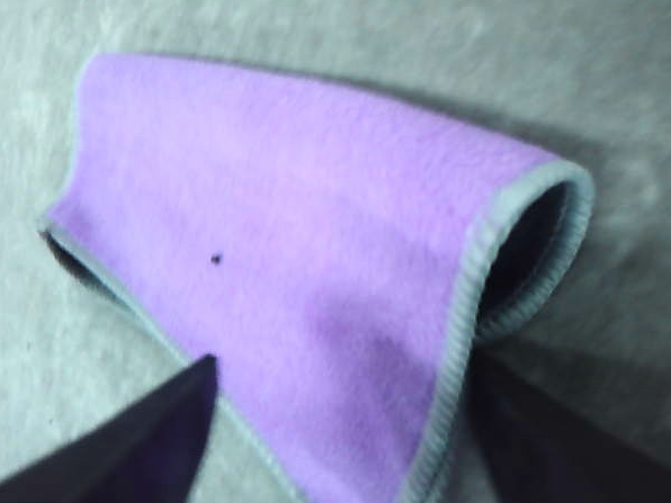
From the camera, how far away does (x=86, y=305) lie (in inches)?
10.61

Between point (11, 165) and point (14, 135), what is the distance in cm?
2.5

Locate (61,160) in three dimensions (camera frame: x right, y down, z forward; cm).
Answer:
(-17.1, -5.7, 32.1)

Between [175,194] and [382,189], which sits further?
[175,194]

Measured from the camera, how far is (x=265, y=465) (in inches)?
6.61

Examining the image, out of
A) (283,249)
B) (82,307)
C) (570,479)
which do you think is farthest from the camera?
(82,307)

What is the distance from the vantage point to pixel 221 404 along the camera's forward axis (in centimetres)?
17.6

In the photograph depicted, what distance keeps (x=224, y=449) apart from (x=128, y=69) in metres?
0.171

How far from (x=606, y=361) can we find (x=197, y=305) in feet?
0.452

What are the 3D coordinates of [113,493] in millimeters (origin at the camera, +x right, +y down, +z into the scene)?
(-33, 36, 77)

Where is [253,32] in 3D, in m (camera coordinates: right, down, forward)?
(-0.033, -0.089, 0.207)

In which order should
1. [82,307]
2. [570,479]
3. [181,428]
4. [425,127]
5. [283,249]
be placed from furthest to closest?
1. [82,307]
2. [283,249]
3. [425,127]
4. [181,428]
5. [570,479]

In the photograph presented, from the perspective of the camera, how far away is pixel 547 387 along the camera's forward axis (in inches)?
4.48

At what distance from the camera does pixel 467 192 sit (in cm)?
10.5

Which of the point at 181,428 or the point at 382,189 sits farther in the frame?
the point at 382,189

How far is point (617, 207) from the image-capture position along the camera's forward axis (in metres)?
0.110

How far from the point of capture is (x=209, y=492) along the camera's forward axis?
18.4cm

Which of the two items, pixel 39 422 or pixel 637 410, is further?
pixel 39 422

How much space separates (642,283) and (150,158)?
197 millimetres

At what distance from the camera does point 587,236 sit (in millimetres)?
113

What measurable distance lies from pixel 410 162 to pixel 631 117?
0.159 ft

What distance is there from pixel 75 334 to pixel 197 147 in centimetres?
13.7

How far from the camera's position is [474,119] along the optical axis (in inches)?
5.34
